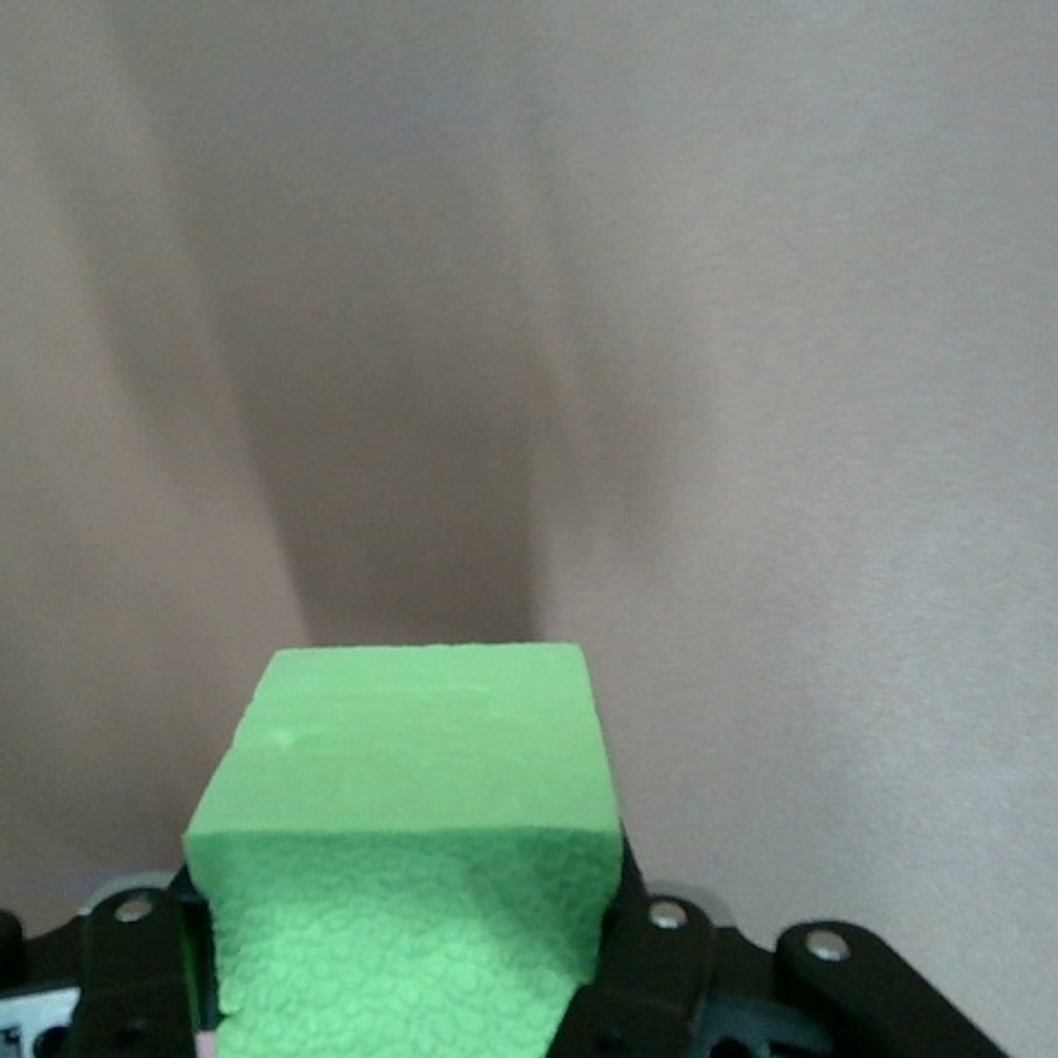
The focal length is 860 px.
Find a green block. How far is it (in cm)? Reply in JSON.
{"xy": [406, 847], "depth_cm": 11.9}
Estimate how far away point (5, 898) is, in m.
0.30
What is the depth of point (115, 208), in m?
0.22
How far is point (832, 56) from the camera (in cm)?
17.0
